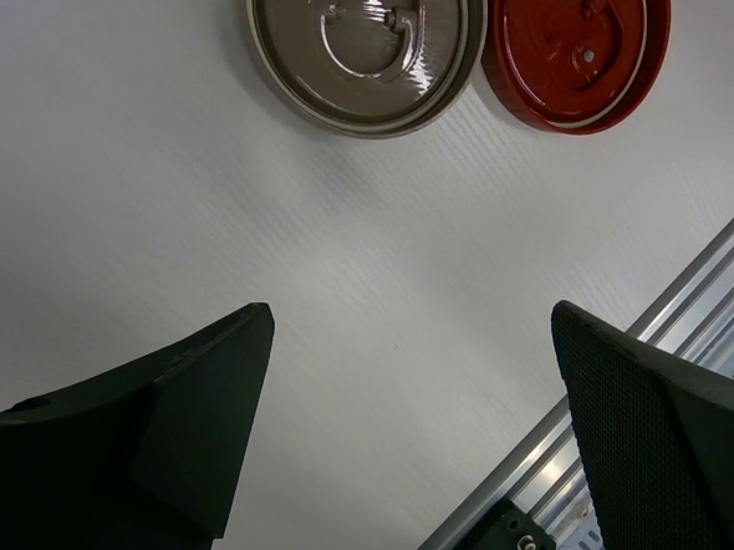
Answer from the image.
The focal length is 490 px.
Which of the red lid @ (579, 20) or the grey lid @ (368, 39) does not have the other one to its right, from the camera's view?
the red lid
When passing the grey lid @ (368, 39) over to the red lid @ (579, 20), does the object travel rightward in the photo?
yes
